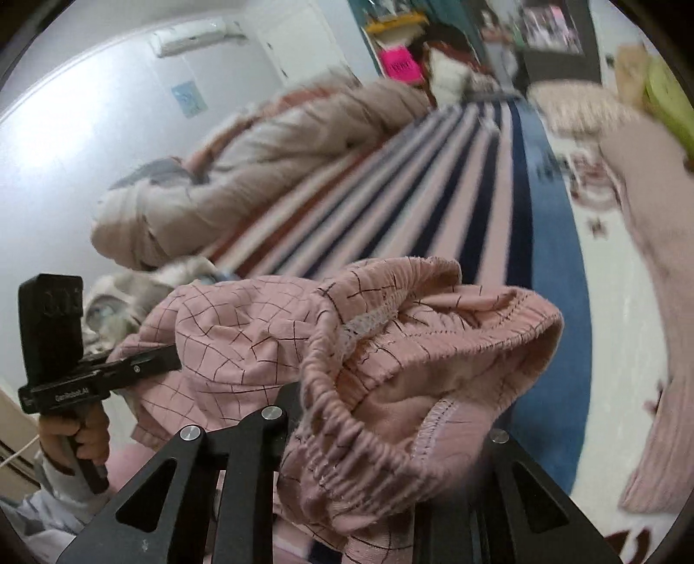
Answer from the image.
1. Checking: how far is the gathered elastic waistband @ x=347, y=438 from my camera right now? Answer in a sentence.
It's about 5.3 centimeters away.
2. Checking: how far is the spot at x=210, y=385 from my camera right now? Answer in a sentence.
It's about 11.7 centimeters away.
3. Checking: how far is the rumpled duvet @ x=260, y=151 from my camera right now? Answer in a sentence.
It's about 65.1 centimeters away.
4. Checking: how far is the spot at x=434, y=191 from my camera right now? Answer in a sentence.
It's about 42.7 centimeters away.
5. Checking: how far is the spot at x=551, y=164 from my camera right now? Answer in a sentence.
It's about 35.1 centimeters away.
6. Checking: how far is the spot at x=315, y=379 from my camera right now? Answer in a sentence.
It's about 6.2 centimeters away.
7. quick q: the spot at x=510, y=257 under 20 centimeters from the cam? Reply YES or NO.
NO
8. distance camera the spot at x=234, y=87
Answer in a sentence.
I'd estimate 211.7 centimeters.
